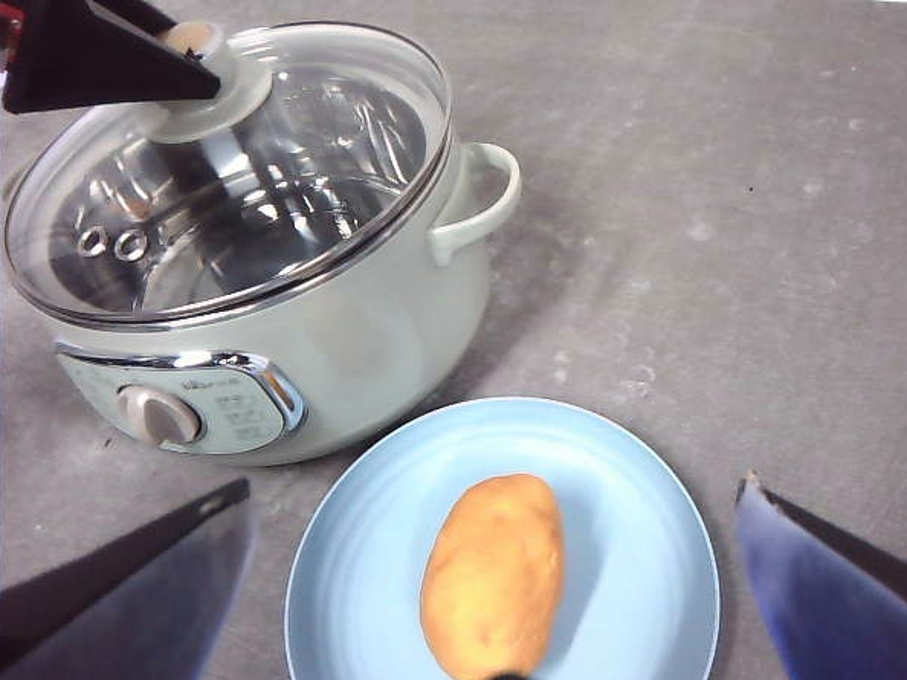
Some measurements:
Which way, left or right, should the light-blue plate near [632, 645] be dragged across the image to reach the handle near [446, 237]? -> Left
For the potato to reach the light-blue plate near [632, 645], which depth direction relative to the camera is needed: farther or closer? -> Closer
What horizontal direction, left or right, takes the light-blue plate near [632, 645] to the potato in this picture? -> Left
